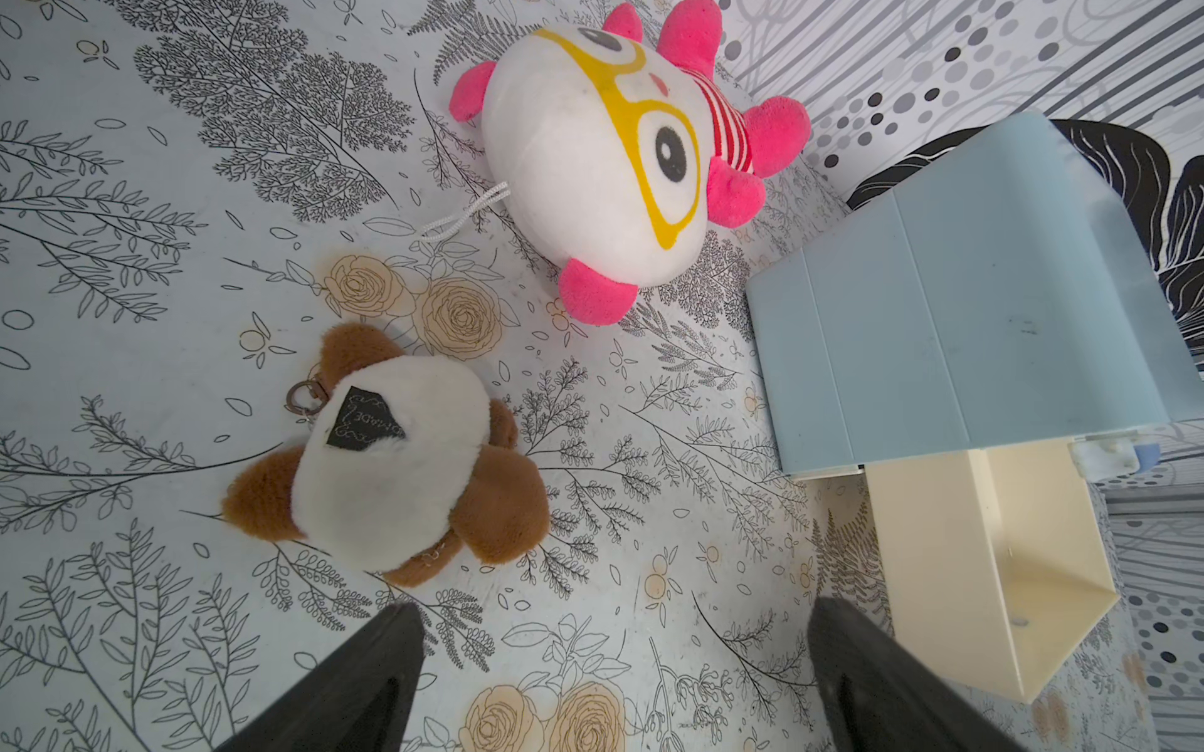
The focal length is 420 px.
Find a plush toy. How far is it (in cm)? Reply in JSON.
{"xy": [407, 481], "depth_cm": 13.8}
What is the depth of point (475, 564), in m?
0.177
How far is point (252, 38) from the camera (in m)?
0.186
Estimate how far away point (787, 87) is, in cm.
39.0
